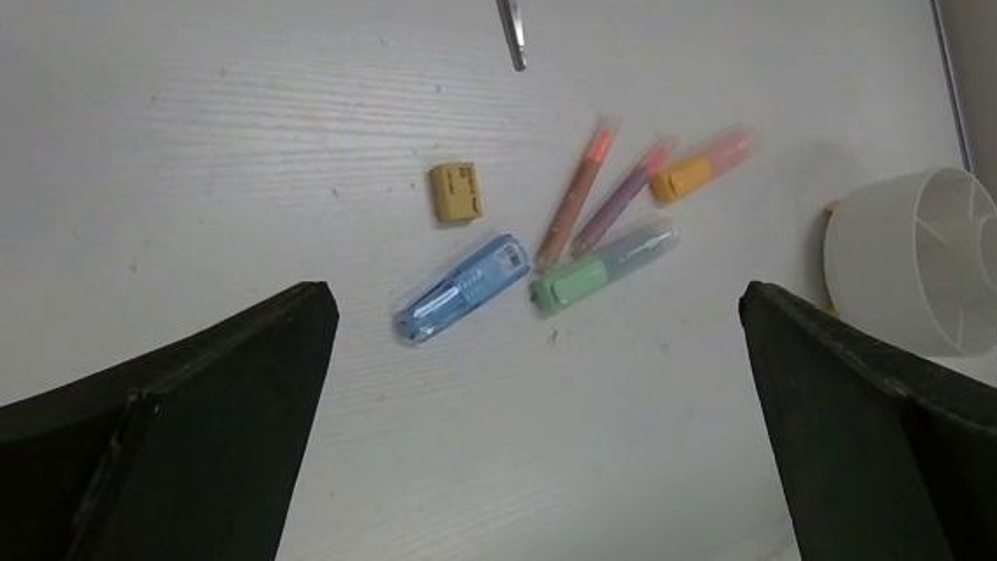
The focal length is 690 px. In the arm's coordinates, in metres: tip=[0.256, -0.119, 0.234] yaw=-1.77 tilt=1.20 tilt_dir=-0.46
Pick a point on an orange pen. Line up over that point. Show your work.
Orange pen: at (597, 151)
Spot straight below the gripper: (303, 345)
Error right in the image ≈ 0.176 m
Error up in the image ≈ 0.130 m
Image right, in the arm's axes = (cos(yaw), sin(yaw)) = (cos(-1.77), sin(-1.77)) = (-0.198, -0.980)
Image up, in the arm's axes = (-sin(yaw), cos(yaw)) = (0.980, -0.198)
Move = error right · image right + error up · image up = 0.176 · (-0.198, -0.980) + 0.130 · (0.980, -0.198) = (0.093, -0.198) m
Target = tip + move = (0.256, -0.119) + (0.093, -0.198) = (0.349, -0.317) m
Length of the move = √(0.093² + (-0.198)²) = 0.219 m
Already lined up (within 0.02 m)? 0.219 ≥ 0.02, so no
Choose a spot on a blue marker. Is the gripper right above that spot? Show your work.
Blue marker: at (499, 263)
Spot straight below the gripper: (303, 345)
Error right in the image ≈ 0.102 m
Error up in the image ≈ 0.048 m
Image right, in the arm's axes = (cos(yaw), sin(yaw)) = (cos(-1.77), sin(-1.77)) = (-0.198, -0.980)
Image up, in the arm's axes = (-sin(yaw), cos(yaw)) = (0.980, -0.198)
Move = error right · image right + error up · image up = 0.102 · (-0.198, -0.980) + 0.048 · (0.980, -0.198) = (0.027, -0.109) m
Target = tip + move = (0.256, -0.119) + (0.027, -0.109) = (0.283, -0.228) m
Length of the move = √(0.027² + (-0.109)²) = 0.112 m
Lined up (within 0.02 m)? 0.112 ≥ 0.02, so no
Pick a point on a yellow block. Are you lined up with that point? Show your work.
Yellow block: at (457, 193)
Spot straight below the gripper: (303, 345)
Error right in the image ≈ 0.075 m
Error up in the image ≈ 0.085 m
Image right, in the arm's axes = (cos(yaw), sin(yaw)) = (cos(-1.77), sin(-1.77)) = (-0.198, -0.980)
Image up, in the arm's axes = (-sin(yaw), cos(yaw)) = (0.980, -0.198)
Move = error right · image right + error up · image up = 0.075 · (-0.198, -0.980) + 0.085 · (0.980, -0.198) = (0.068, -0.090) m
Target = tip + move = (0.256, -0.119) + (0.068, -0.090) = (0.324, -0.209) m
Length of the move = √(0.068² + (-0.090)²) = 0.113 m
Lined up (within 0.02 m)? 0.113 ≥ 0.02, so no
